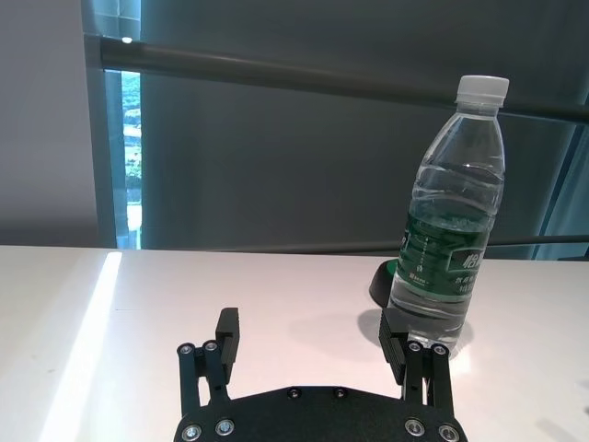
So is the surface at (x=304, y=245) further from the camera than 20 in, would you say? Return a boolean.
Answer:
true
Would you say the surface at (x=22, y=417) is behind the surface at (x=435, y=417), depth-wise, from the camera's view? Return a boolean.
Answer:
true
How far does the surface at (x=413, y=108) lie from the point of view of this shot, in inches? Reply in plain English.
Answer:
It's 37.6 in away.
